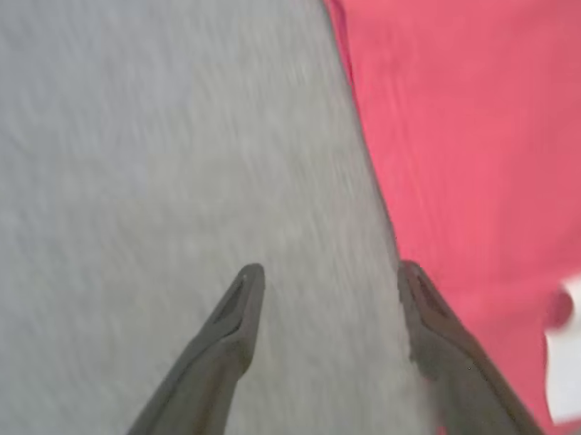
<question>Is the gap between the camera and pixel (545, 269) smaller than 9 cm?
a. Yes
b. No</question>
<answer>b</answer>
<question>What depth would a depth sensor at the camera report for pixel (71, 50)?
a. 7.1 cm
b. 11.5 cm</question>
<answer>b</answer>
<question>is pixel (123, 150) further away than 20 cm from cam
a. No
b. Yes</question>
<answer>a</answer>
